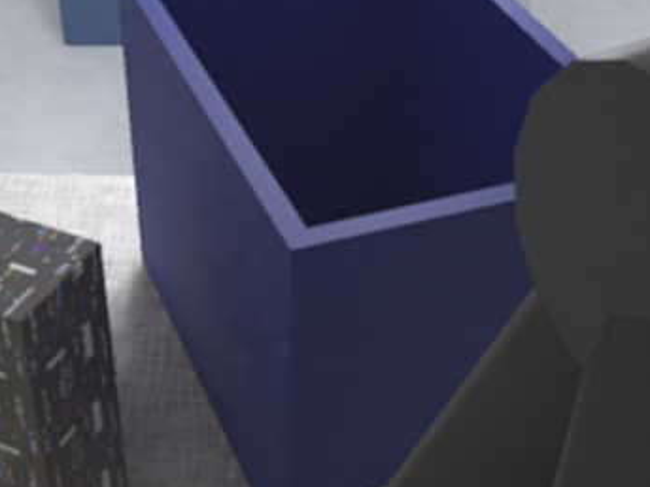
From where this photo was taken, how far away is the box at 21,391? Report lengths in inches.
The depth is 24.1 inches.
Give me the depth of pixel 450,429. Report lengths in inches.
Roughly 14.1 inches.
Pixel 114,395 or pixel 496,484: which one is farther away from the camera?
pixel 114,395
